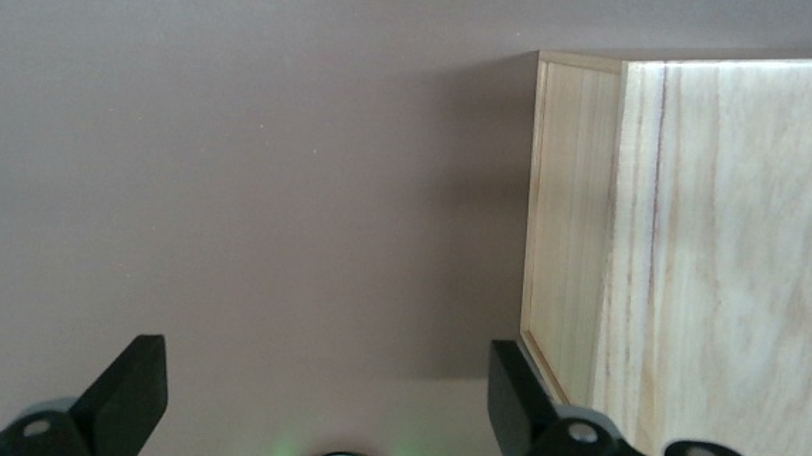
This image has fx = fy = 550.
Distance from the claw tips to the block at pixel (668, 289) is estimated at 14.9 in.
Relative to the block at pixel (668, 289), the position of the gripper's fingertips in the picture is lower.
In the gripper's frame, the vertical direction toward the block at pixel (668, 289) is down.
